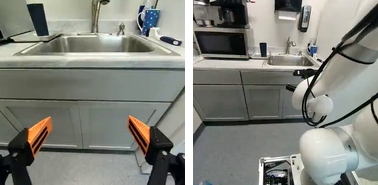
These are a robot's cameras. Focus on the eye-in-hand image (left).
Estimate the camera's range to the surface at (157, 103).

approximately 482 mm

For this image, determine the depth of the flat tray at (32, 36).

approximately 547 mm

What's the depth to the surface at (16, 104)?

approximately 496 mm

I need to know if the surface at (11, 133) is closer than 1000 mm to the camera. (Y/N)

Y

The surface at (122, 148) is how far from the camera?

approximately 815 mm

